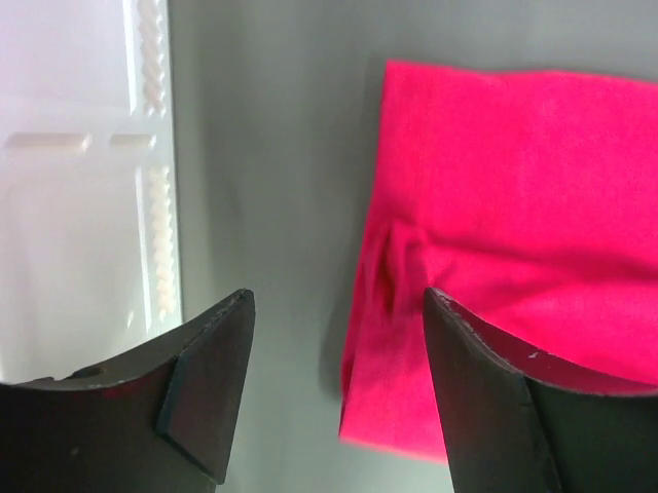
Which is closest to the camera between point (511, 145) and point (273, 220)?

point (511, 145)

point (64, 199) further than 9.2 inches from cam

nope

point (455, 472) or point (361, 272) nearer to camera

point (455, 472)

